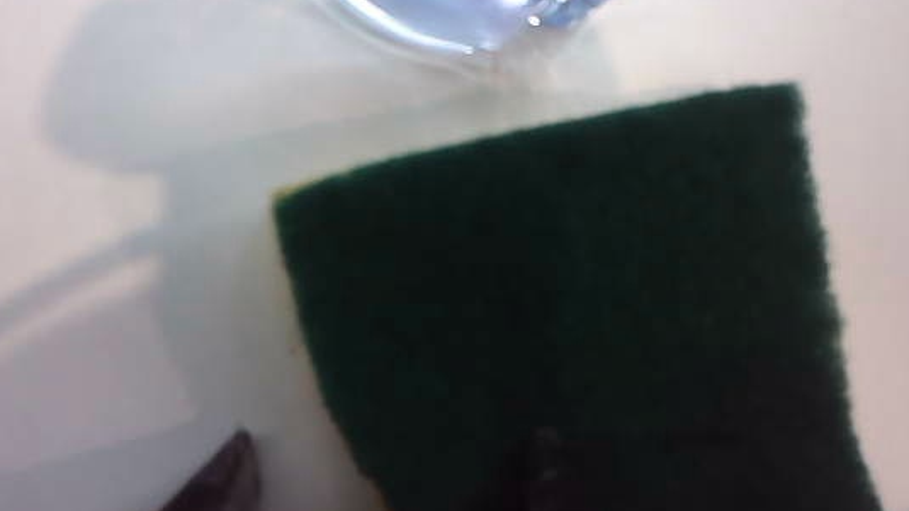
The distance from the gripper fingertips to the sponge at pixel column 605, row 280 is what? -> 3.7 cm.
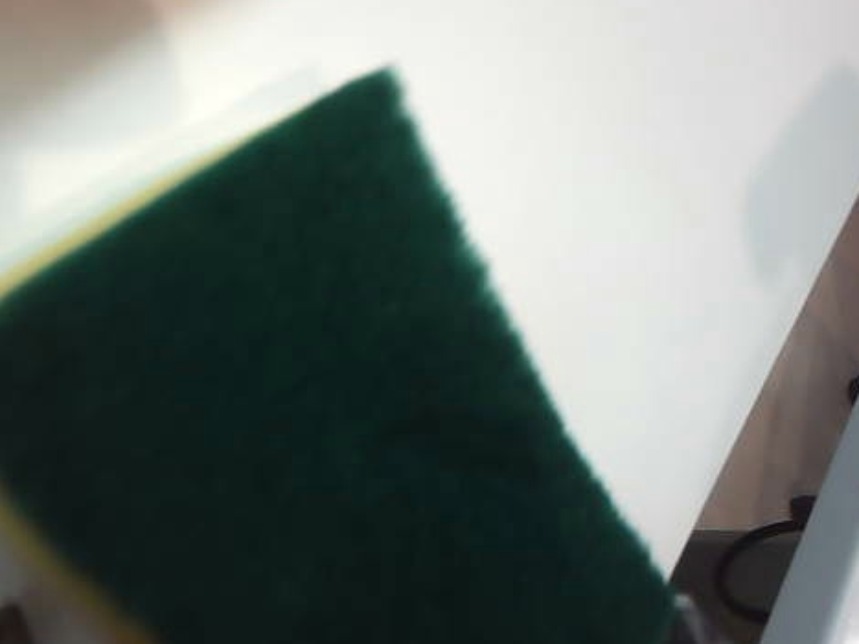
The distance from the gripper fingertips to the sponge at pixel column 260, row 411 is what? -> 2.8 cm.
